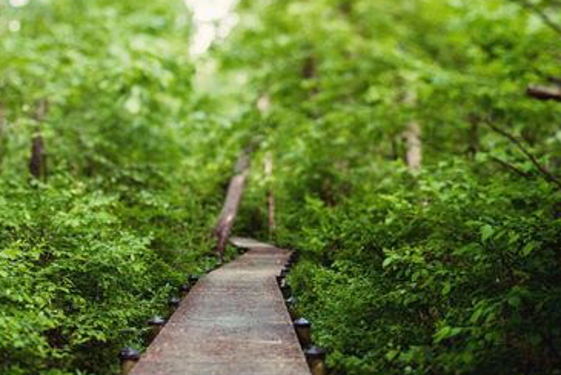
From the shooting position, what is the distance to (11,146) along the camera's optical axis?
15.3 meters

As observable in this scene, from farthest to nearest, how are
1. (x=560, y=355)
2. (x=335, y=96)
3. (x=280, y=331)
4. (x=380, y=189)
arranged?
(x=335, y=96) → (x=380, y=189) → (x=280, y=331) → (x=560, y=355)

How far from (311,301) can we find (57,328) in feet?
14.4

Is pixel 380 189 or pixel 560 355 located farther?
pixel 380 189

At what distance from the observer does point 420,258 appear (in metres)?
5.69

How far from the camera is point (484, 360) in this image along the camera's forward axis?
4.41 meters

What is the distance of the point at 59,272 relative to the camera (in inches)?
265

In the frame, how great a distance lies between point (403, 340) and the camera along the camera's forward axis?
5.61 meters

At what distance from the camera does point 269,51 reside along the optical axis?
17047mm

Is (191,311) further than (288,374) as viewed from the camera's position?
Yes

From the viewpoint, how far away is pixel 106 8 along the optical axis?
1527 cm

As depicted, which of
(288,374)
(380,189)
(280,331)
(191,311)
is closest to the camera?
(288,374)

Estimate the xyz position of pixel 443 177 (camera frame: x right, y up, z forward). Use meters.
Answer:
(2.46, 0.14, 7.80)

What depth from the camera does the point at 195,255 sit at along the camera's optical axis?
13453 millimetres

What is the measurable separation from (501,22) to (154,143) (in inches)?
377

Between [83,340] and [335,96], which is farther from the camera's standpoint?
[335,96]

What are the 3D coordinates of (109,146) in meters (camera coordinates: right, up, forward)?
(-4.72, 1.11, 13.75)

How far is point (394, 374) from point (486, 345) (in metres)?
0.92

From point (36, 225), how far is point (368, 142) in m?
8.84

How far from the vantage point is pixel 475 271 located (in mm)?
5349

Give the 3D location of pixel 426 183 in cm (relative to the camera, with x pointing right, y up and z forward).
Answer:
(212, 4, 749)

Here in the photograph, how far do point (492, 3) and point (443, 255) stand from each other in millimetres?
8636

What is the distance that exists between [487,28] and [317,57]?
22.2 feet
